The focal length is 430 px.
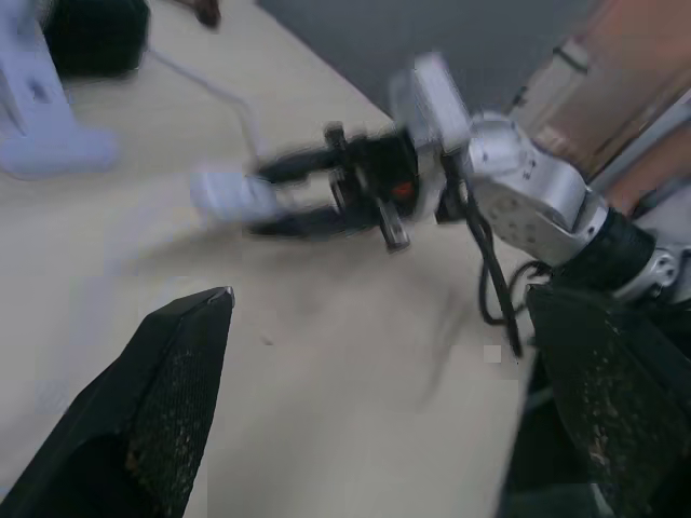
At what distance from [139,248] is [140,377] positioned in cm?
19.4

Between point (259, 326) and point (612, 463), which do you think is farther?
point (259, 326)

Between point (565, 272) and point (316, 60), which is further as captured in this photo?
point (316, 60)

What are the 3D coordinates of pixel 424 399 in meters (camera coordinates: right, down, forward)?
(0.051, 0.088, 0.269)

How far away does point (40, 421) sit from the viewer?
0.160m

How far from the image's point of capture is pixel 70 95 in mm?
294

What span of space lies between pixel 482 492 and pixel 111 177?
0.291 metres

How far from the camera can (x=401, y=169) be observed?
256 mm

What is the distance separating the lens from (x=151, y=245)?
9.49 inches

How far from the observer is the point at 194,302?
84 millimetres

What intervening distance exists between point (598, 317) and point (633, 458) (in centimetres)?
2.3

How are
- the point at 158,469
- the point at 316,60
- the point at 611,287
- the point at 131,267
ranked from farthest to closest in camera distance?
the point at 316,60, the point at 611,287, the point at 131,267, the point at 158,469

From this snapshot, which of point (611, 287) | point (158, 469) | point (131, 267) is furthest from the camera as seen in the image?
point (611, 287)

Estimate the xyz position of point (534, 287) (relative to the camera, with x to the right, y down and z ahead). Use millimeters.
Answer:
(47, 6, 104)

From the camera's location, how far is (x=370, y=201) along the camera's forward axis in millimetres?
262

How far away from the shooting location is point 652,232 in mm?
321

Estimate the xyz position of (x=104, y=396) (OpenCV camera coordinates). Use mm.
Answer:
(-34, 19, 60)

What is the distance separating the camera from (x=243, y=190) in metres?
0.241

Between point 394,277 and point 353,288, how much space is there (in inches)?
1.86

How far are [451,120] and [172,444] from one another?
20.2 centimetres

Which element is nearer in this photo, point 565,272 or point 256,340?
point 256,340

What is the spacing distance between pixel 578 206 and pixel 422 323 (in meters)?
0.135

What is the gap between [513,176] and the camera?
0.276 meters
